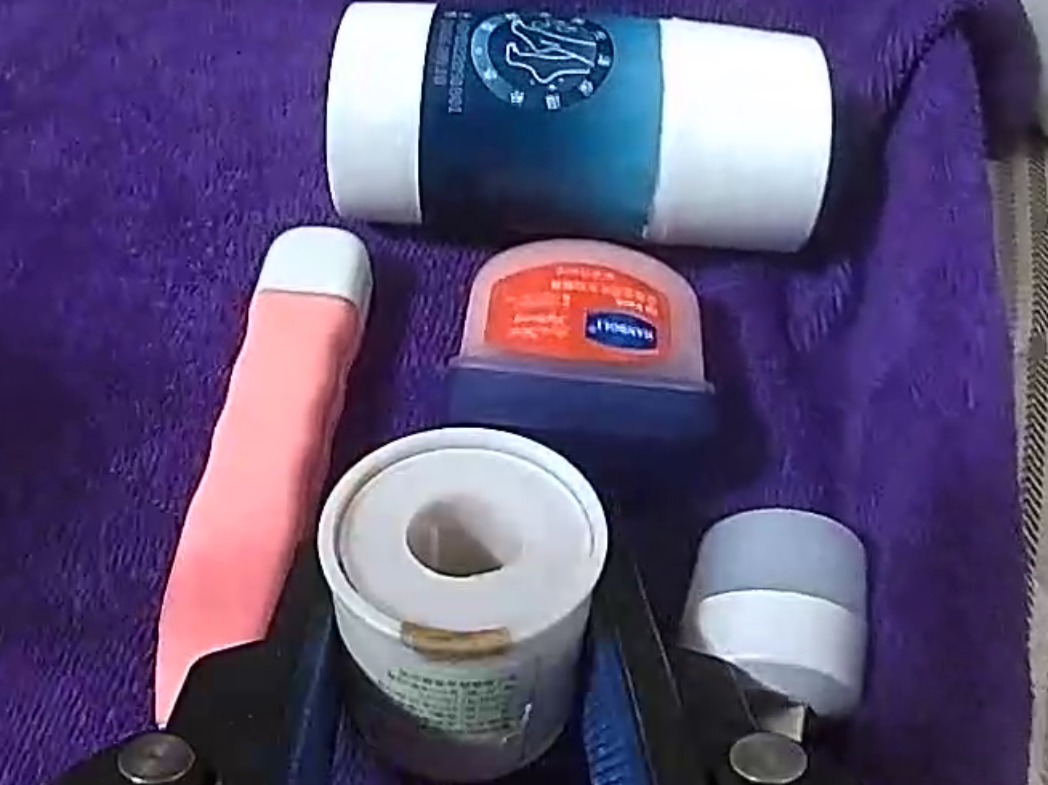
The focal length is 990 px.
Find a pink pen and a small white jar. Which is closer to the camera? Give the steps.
Pink pen: at (268, 450), depth ≈ 12.8 cm
Small white jar: at (463, 595), depth ≈ 9.6 cm
Comparison: 9.6 < 12.8
Closer to the camera: small white jar
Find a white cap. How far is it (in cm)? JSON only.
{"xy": [776, 595], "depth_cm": 10.4}
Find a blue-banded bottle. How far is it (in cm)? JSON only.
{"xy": [580, 130], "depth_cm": 13.8}
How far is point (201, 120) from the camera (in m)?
0.182
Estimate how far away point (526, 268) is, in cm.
13.7
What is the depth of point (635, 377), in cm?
12.4
